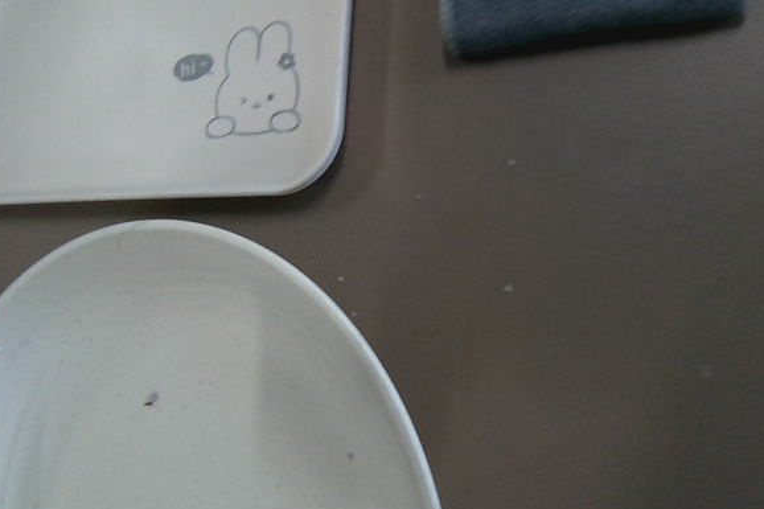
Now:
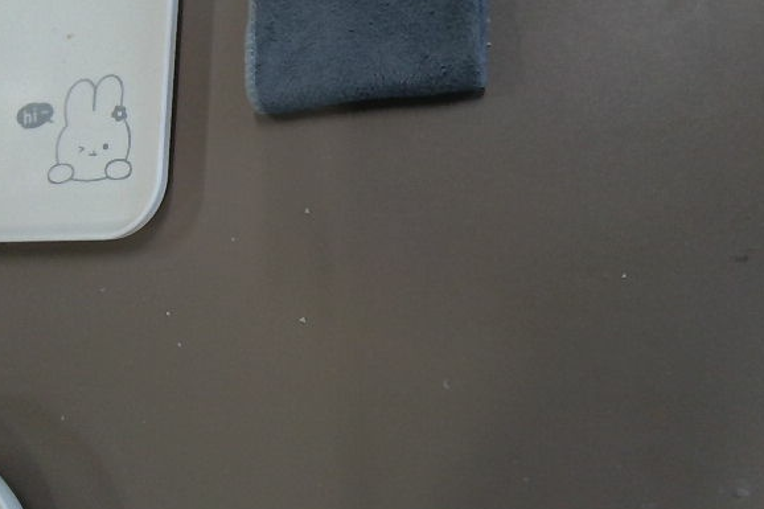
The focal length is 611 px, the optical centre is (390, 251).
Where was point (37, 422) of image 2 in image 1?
hidden
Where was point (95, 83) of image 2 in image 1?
[260, 31]
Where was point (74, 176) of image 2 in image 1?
[236, 129]
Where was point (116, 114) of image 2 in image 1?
[283, 62]
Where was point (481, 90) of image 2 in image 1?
[740, 16]
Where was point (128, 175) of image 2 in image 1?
[297, 126]
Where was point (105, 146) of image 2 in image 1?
[270, 96]
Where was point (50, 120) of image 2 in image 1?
[210, 72]
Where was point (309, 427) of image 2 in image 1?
[514, 413]
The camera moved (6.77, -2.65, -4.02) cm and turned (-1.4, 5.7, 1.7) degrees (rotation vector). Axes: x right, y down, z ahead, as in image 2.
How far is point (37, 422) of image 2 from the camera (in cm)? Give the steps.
In image 1: hidden, so can't triangulate
Depth ~ 35.2 cm
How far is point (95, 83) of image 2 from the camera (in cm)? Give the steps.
In image 1: (260, 31)
Lens distortion: small
Without the rotation = (260, 31) rotated by (1.4, -5.7, -1.7) degrees = (186, 13)
Shift in x = 186 - 95 = 91 px
Pixels from centre = 186 - 390 = -204 px
Depth = (focal length * move right - pixels from centre * move ahead) / shift = (611 * 6.77 - (-204) * (-4.02)) / 91 = (4136.47 - 820.08) / 91 = 3316.39 / 91 = 36.4 cm
